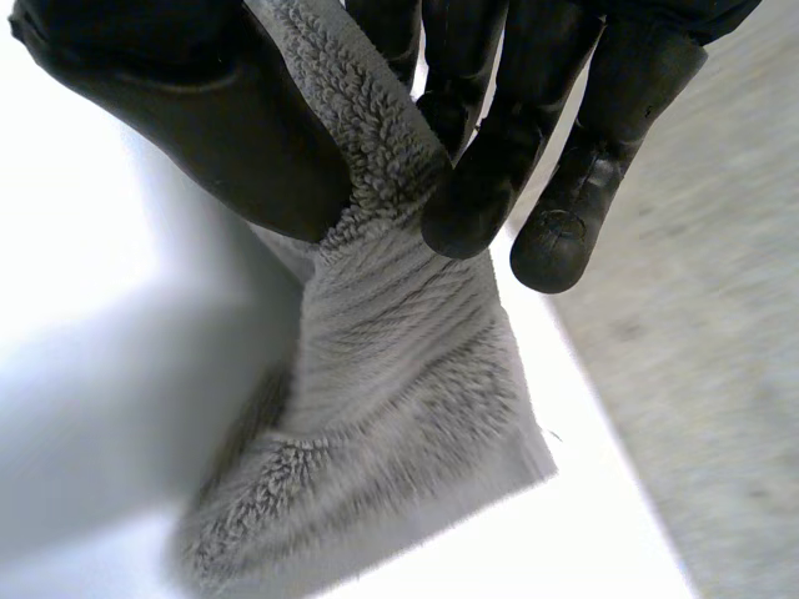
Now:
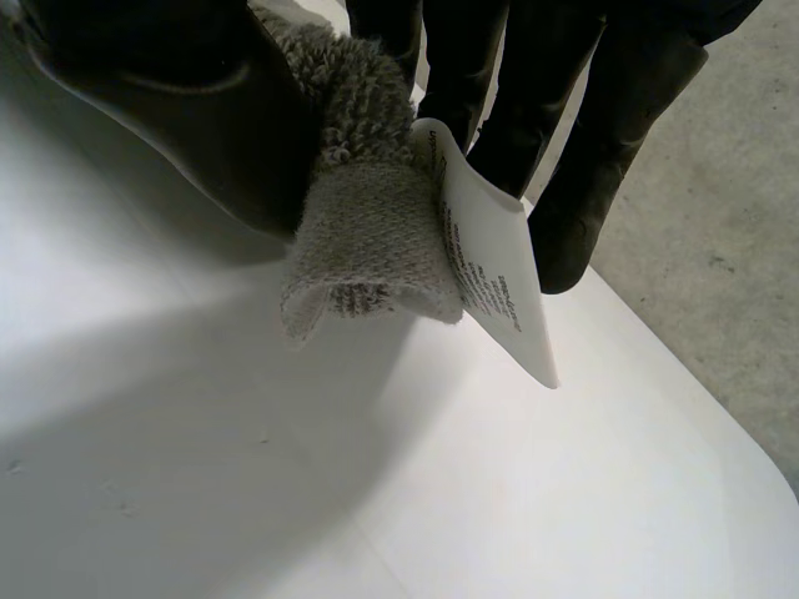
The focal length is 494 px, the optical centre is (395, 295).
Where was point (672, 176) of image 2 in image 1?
[734, 387]
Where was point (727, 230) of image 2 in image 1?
[781, 467]
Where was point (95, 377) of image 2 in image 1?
out of view
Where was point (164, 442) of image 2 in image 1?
out of view
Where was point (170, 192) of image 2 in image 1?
[158, 423]
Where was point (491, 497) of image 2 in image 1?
out of view
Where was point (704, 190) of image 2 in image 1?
[766, 415]
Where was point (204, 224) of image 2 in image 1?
[183, 468]
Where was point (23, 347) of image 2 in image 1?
out of view
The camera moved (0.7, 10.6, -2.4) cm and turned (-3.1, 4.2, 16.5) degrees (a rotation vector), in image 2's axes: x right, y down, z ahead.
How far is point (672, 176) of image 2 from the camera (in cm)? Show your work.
Match in image 1: (734, 387)
Lens distortion: small
Without the rotation = (734, 387) rotated by (3.1, -4.2, -16.5) degrees = (690, 267)
Shift in y = 267 − 176 = 91 px
Pixels from centre = 267 − 295 = -28 px
Depth = (focal length × move down − pixels from centre × move ahead) ÷ shift = (494 × 10.6 − (-28) × (-2.4)) ÷ 91 = (5236.4 − 67.2) ÷ 91 = 5169.2 ÷ 91 = 56.8 cm
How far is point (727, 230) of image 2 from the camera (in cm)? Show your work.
Match in image 1: (781, 467)
Lens distortion: small
Without the rotation = (781, 467) rotated by (3.1, -4.2, -16.5) degrees = (749, 326)
Shift in y = 326 − 230 = 96 px
Pixels from centre = 326 − 295 = 31 px
Depth = (focal length × move down − pixels from centre × move ahead) ÷ shift = (494 × 10.6 − 31 × (-2.4)) ÷ 96 = (5236.4 − (-74.4)) ÷ 96 = 5310.8 ÷ 96 = 55.3 cm
